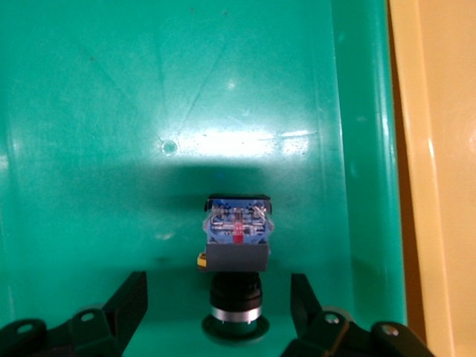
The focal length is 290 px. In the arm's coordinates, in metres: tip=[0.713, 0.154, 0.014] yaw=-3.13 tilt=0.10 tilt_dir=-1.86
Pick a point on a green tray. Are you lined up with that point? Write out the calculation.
Green tray: at (143, 108)
Spot straight below the gripper: (220, 284)
Offset right in the image ≈ -0.045 m
Offset up in the image ≈ 0.103 m
Image right, in the arm's axes = (cos(yaw), sin(yaw)) = (cos(-3.13), sin(-3.13)) = (-1.000, -0.012)
Image up, in the arm's axes = (-sin(yaw), cos(yaw)) = (0.012, -1.000)
Move = offset right * image right + offset up * image up = -0.045 * (-1.000, -0.012) + 0.103 * (0.012, -1.000) = (0.046, -0.102) m
Goal = tip + move = (0.713, 0.154) + (0.046, -0.102) = (0.759, 0.052) m
Distance to move = sqrt(0.046^2 + (-0.102)^2) = 0.112 m
Lined up (within 0.02 m)? 0.112 >= 0.02, so no
